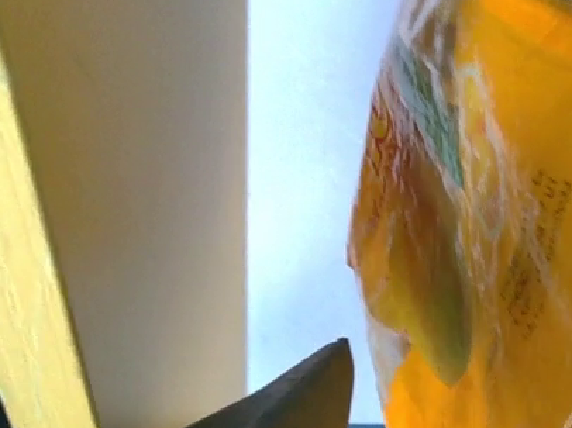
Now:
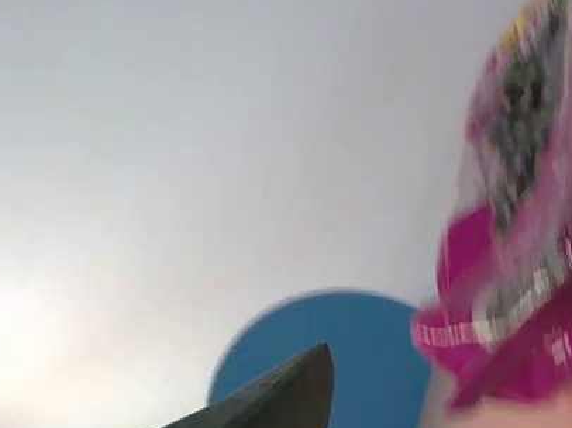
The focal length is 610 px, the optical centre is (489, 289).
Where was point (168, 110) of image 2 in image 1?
out of view
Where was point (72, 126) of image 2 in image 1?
out of view
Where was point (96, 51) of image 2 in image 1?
out of view
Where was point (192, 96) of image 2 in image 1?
out of view
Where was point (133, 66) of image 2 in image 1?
out of view
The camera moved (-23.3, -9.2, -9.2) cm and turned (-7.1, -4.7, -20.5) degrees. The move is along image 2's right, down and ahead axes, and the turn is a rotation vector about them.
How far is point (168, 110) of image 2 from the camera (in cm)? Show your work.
In image 1: out of view, so can't triangulate
Depth by eye ≈ 63.5 cm
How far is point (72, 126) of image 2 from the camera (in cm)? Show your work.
In image 1: out of view, so can't triangulate
Depth by eye ≈ 62.7 cm
